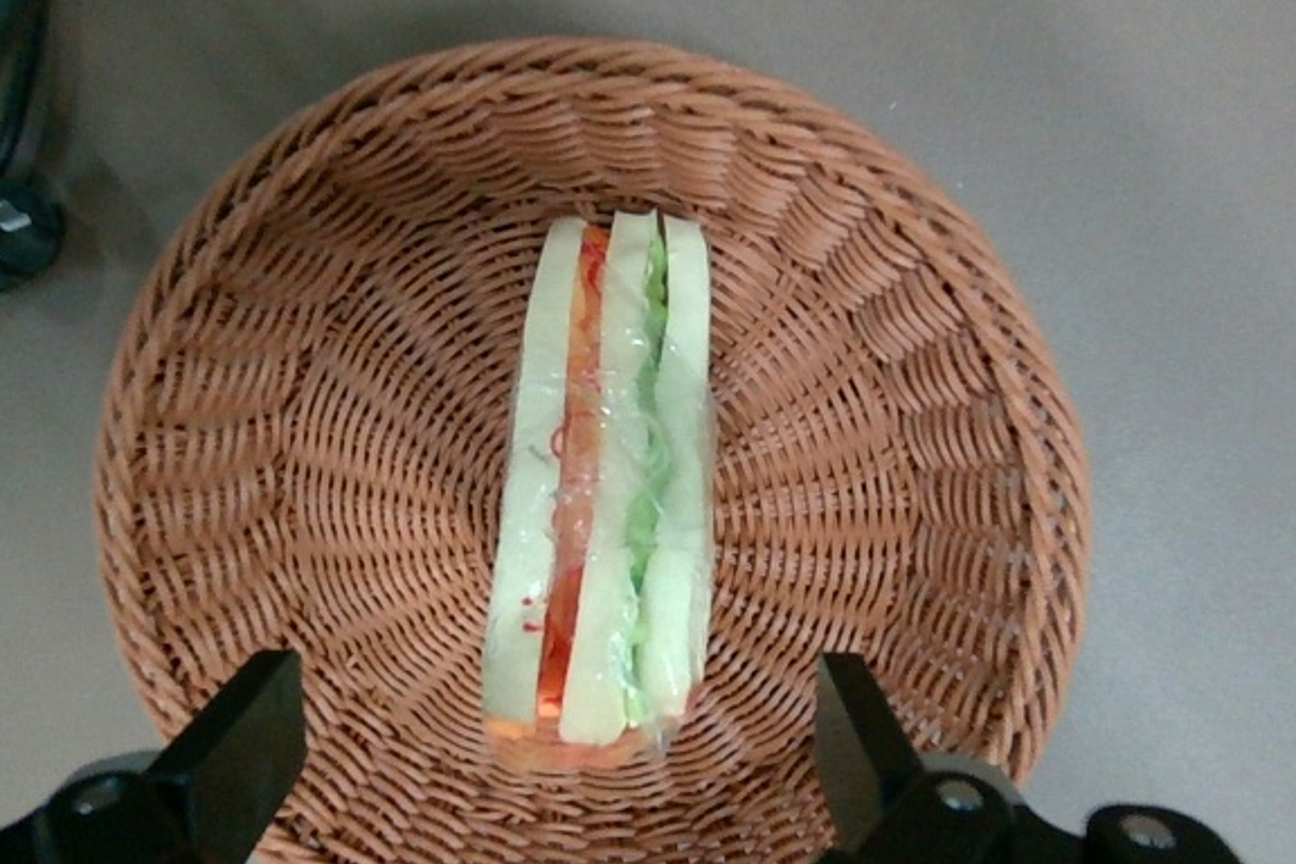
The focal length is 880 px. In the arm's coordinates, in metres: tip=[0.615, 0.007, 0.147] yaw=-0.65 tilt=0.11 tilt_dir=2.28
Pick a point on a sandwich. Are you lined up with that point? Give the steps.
Sandwich: at (608, 487)
Going straight down, the gripper lands at: (587, 612)
Error right in the picture ≈ 0.003 m
Error up in the picture ≈ 0.022 m
Picture right, in the arm's axes = (cos(yaw), sin(yaw)) = (cos(-0.65), sin(-0.65)) = (0.796, -0.605)
Picture up, in the arm's axes = (-sin(yaw), cos(yaw)) = (0.605, 0.796)
Move = error right × picture right + error up × picture up = 0.003 × (0.796, -0.605) + 0.022 × (0.605, 0.796) = (0.016, 0.016) m
Target = tip + move = (0.615, 0.007) + (0.016, 0.016) = (0.631, 0.023) m
Distance to move = √(0.016² + 0.016²) = 0.023 m
Lined up (within 0.02 m)? 0.023 ≥ 0.02, so no
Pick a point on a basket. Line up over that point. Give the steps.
Basket: at (919, 487)
Going straight down, the gripper lands at: (587, 612)
Error right in the picture ≈ 0.092 m
Error up in the picture ≈ 0.001 m
Picture right, in the arm's axes = (cos(yaw), sin(yaw)) = (cos(-0.65), sin(-0.65)) = (0.796, -0.605)
Picture up, in the arm's axes = (-sin(yaw), cos(yaw)) = (0.605, 0.796)
Move = error right × picture right + error up × picture up = 0.092 × (0.796, -0.605) + 0.001 × (0.605, 0.796) = (0.074, -0.055) m
Target = tip + move = (0.615, 0.007) + (0.074, -0.055) = (0.689, -0.048) m
Distance to move = √(0.074² + (-0.055)²) = 0.092 m
Lined up before moving (within 0.02 m)? 0.092 ≥ 0.02, so no
